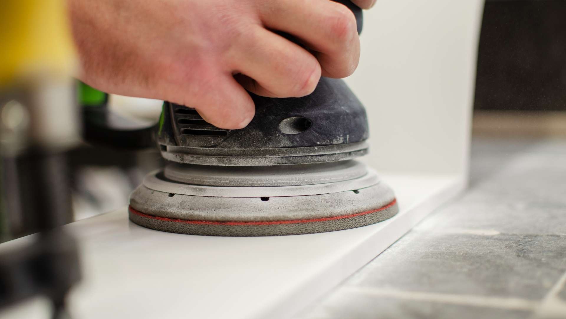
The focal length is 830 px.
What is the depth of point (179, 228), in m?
0.46
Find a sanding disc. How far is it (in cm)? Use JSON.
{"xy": [262, 201], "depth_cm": 45.1}
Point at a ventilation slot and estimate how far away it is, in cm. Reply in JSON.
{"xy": [204, 132], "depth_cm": 47.0}
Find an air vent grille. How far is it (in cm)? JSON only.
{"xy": [195, 123], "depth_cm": 47.0}
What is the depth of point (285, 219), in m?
0.45
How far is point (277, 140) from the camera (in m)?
0.46
